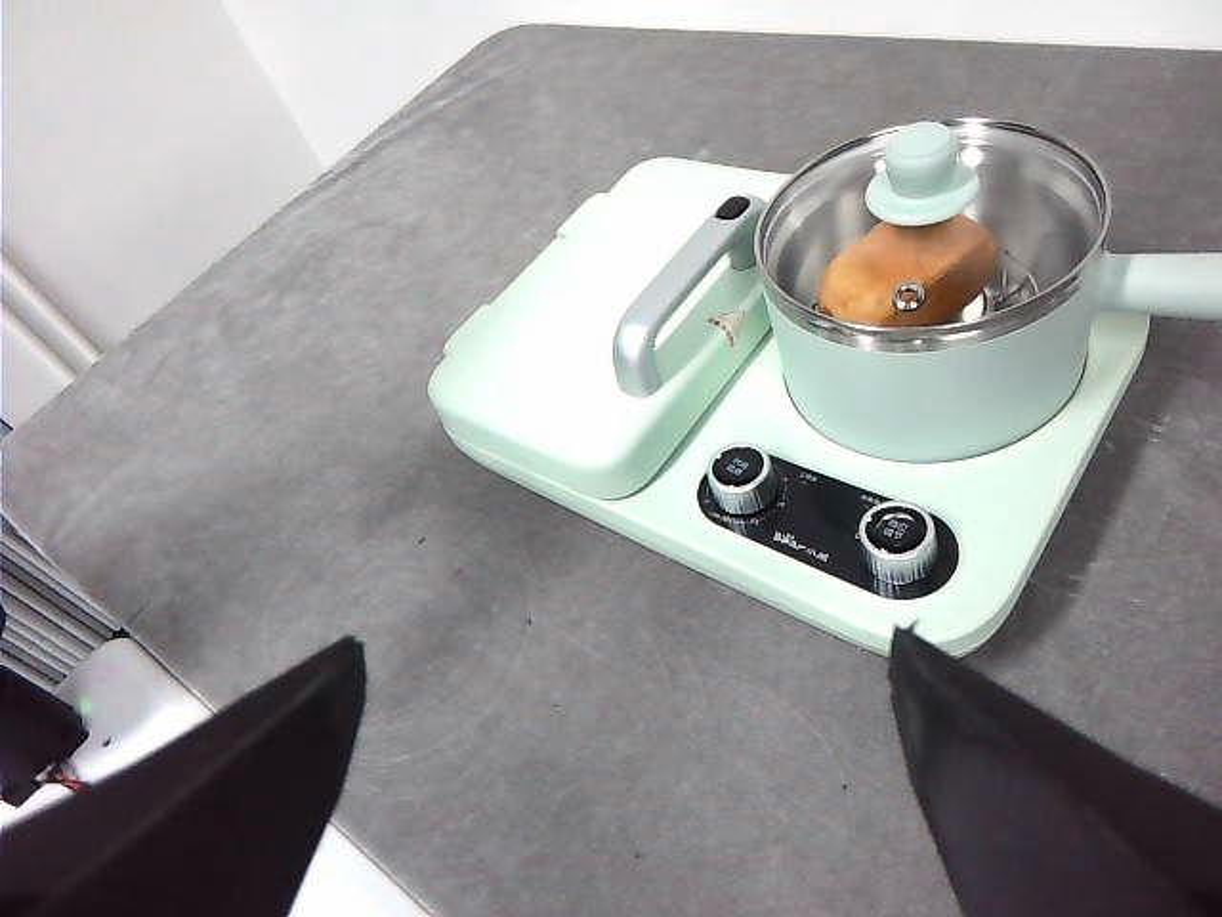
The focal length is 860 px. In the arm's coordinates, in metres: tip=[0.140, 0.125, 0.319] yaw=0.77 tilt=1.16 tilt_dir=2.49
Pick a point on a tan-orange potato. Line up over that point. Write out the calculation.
Tan-orange potato: at (911, 268)
Where the gripper would land: below the image
Error right in the image ≈ 0.086 m
Error up in the image ≈ 0.276 m
Image right, in the arm's axes = (cos(yaw), sin(yaw)) = (cos(0.77), sin(0.77)) = (0.718, 0.696)
Image up, in the arm's axes = (-sin(yaw), cos(yaw)) = (-0.696, 0.718)
Move = error right · image right + error up · image up = 0.086 · (0.718, 0.696) + 0.276 · (-0.696, 0.718) = (-0.130, 0.258) m
Target = tip + move = (0.140, 0.125) + (-0.130, 0.258) = (0.010, 0.383) m
Distance to move = √((-0.130)² + 0.258²) = 0.289 m
Lined up before the move (within 0.02 m)? 0.289 ≥ 0.02, so no
